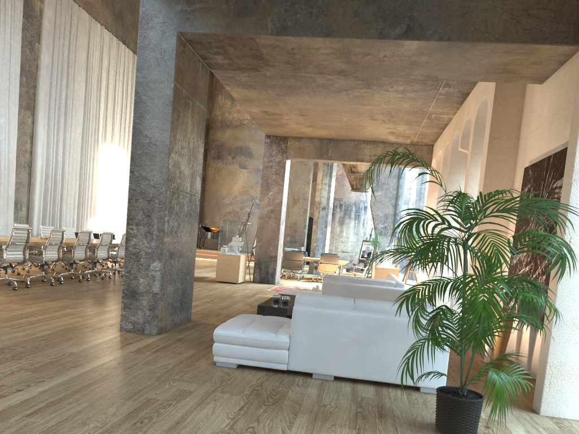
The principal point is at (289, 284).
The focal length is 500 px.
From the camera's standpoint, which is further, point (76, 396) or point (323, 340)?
point (323, 340)

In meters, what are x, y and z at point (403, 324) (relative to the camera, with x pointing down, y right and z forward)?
(0.34, 0.97, 4.19)

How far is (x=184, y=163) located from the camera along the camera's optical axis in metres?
5.81

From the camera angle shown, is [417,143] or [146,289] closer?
[146,289]

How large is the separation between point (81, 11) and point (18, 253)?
1337 cm

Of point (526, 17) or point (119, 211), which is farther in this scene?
point (119, 211)

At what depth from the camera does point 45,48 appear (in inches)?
624

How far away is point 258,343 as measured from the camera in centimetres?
436

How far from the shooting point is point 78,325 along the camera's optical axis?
223 inches

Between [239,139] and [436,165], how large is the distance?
1698 centimetres

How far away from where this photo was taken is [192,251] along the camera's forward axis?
21.0 feet

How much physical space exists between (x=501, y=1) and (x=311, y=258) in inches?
442

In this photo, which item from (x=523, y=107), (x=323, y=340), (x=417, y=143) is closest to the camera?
(x=323, y=340)

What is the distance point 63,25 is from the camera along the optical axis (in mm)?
16640

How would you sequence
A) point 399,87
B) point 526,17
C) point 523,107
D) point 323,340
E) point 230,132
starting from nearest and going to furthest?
point 323,340
point 526,17
point 523,107
point 399,87
point 230,132

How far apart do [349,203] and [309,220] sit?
2530mm

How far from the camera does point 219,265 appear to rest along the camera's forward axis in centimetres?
1236

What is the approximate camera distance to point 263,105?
32.9ft

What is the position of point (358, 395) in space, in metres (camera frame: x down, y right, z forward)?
(0.89, 0.55, 3.97)

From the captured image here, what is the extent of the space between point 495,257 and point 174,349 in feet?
10.6

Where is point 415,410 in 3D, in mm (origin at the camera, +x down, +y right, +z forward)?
(946, 945, 3718)

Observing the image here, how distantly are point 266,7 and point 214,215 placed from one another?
74.2 feet

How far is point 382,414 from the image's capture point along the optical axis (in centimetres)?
356
